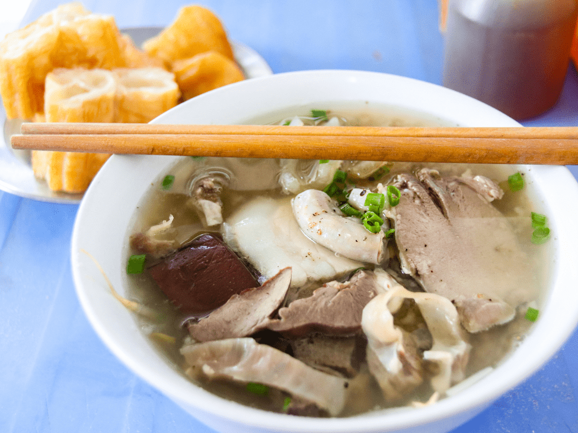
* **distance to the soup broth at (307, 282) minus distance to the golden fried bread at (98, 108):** -0.07 metres
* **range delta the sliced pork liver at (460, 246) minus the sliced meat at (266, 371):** 0.04 metres
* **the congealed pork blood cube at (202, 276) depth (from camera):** 0.25 metres
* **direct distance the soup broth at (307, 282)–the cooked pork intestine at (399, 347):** 0.05 metres
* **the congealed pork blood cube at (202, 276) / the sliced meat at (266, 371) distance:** 0.05 metres
